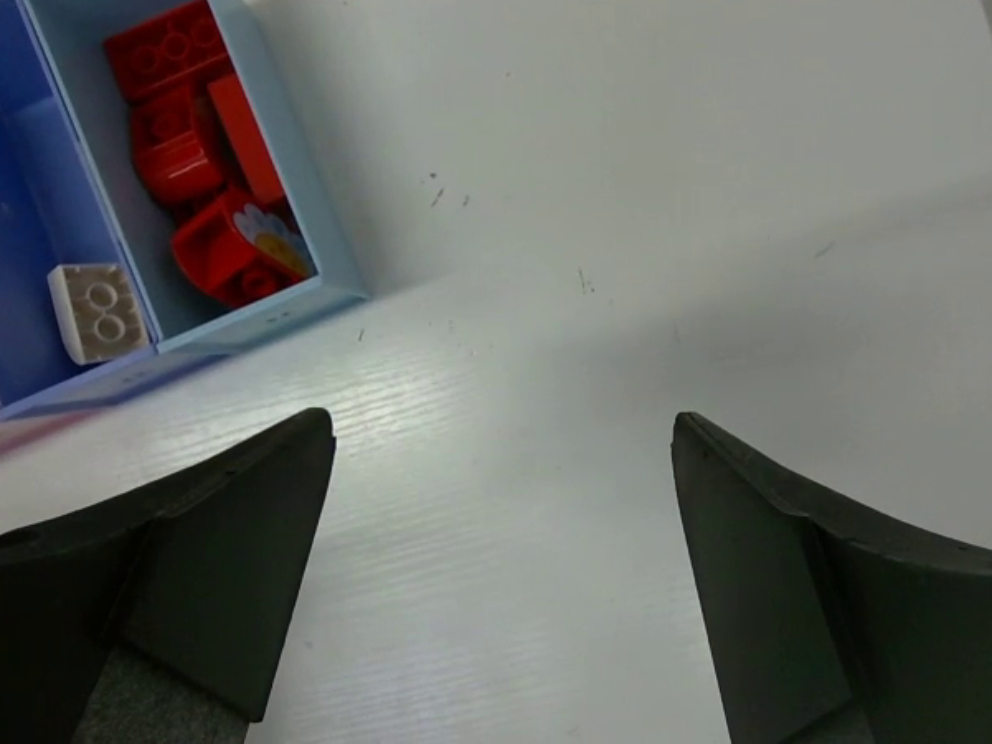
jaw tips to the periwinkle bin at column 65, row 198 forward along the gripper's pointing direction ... 0.191 m
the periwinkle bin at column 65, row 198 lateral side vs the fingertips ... left
